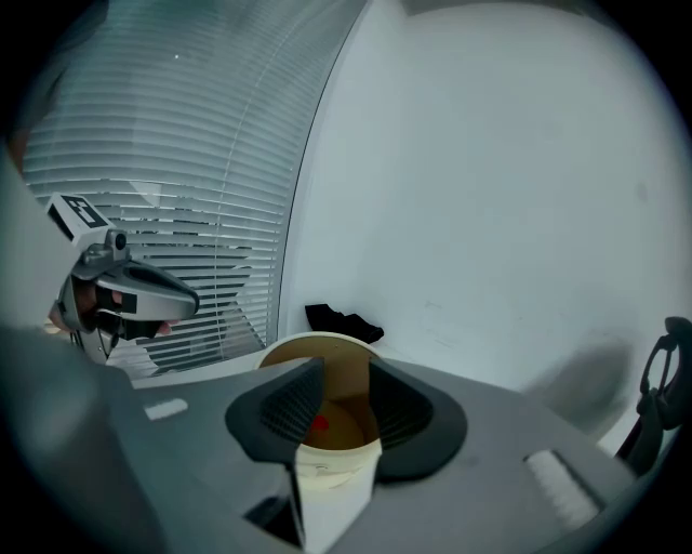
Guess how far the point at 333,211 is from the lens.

around 18.6 in

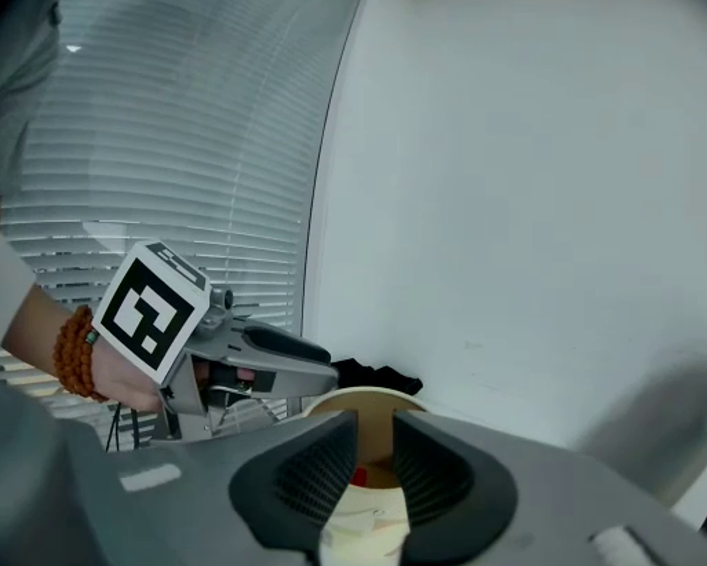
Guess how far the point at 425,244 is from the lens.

around 23.1 in

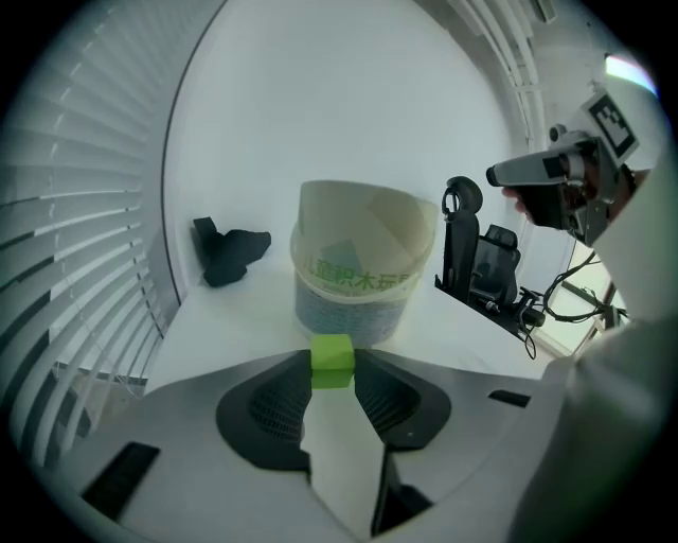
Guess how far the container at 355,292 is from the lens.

around 5.9 in

